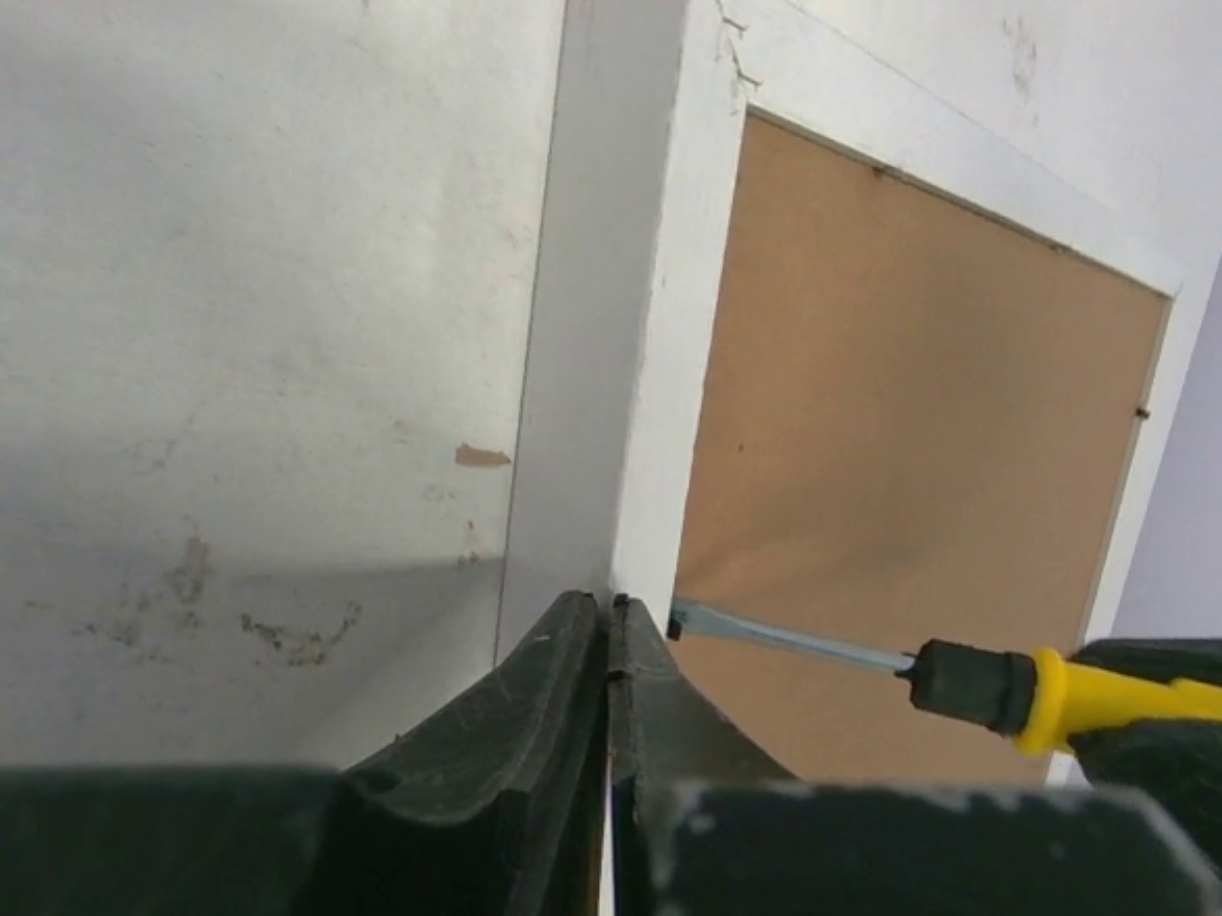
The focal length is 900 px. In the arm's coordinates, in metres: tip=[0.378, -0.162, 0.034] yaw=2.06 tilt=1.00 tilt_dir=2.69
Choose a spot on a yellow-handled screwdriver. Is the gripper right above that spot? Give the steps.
Yellow-handled screwdriver: pixel (1041, 698)
Where the gripper would land: (507, 575)
Error right in the picture ~ 0.051 m
Error up in the picture ~ -0.018 m
Picture right, in the arm's axes = (cos(yaw), sin(yaw)) = (cos(2.06), sin(2.06)) = (-0.470, 0.883)
Picture up, in the arm's axes = (-sin(yaw), cos(yaw)) = (-0.883, -0.470)
Move = error right * picture right + error up * picture up = 0.051 * (-0.470, 0.883) + (-0.018) * (-0.883, -0.470) = (-0.008, 0.053) m
Goal = tip + move = (0.378, -0.162) + (-0.008, 0.053) = (0.370, -0.109) m
Length of the move = sqrt((-0.008)**2 + 0.053**2) = 0.054 m
Lined up (within 0.02 m)? 0.054 >= 0.02, so no
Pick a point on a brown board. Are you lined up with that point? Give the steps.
Brown board: pixel (931, 354)
Where the gripper would land: (507, 575)
Error right in the picture ~ 0.141 m
Error up in the picture ~ 0.022 m
Picture right, in the arm's axes = (cos(yaw), sin(yaw)) = (cos(2.06), sin(2.06)) = (-0.470, 0.883)
Picture up, in the arm's axes = (-sin(yaw), cos(yaw)) = (-0.883, -0.470)
Move = error right * picture right + error up * picture up = 0.141 * (-0.470, 0.883) + 0.022 * (-0.883, -0.470) = (-0.086, 0.114) m
Goal = tip + move = (0.378, -0.162) + (-0.086, 0.114) = (0.292, -0.048) m
Length of the move = sqrt((-0.086)**2 + 0.114**2) = 0.143 m
Lined up (within 0.02 m)? 0.143 >= 0.02, so no
